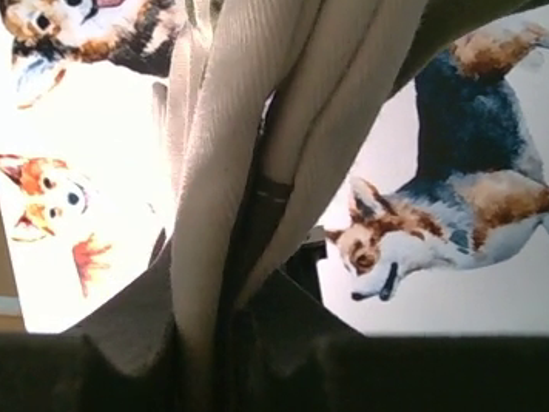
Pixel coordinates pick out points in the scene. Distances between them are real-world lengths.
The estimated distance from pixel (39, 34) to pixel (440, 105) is 53 centimetres.
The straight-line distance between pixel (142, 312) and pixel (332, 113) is 4 centimetres.
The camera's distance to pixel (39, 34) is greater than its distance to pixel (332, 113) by 69 centimetres.
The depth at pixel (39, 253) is 92 centimetres.
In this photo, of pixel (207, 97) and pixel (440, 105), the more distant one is pixel (440, 105).
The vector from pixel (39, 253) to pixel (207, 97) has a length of 92 centimetres.
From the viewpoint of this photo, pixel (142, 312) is 9 centimetres away.
